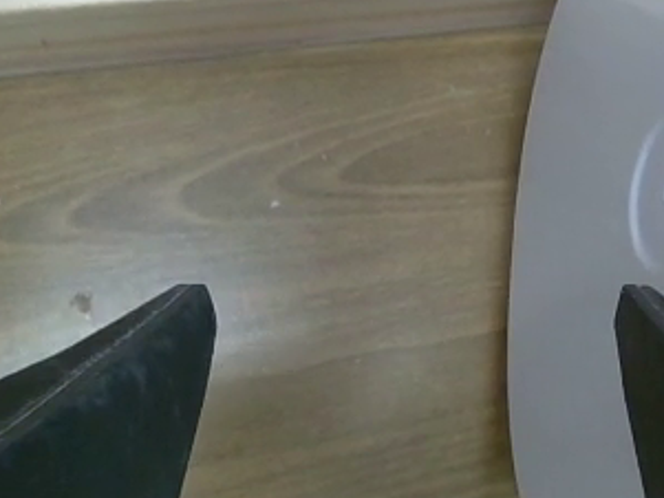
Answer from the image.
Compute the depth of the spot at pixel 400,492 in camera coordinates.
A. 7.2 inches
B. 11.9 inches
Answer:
B.
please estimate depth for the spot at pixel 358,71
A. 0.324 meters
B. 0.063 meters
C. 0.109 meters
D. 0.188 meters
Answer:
A.
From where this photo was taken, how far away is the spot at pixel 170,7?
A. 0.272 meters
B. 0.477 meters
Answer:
A.
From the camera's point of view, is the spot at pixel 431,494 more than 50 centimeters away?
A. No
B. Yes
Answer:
A.
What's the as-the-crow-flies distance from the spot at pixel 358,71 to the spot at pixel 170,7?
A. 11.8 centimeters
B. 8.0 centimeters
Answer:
B.
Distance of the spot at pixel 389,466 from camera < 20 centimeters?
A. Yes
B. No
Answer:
B.
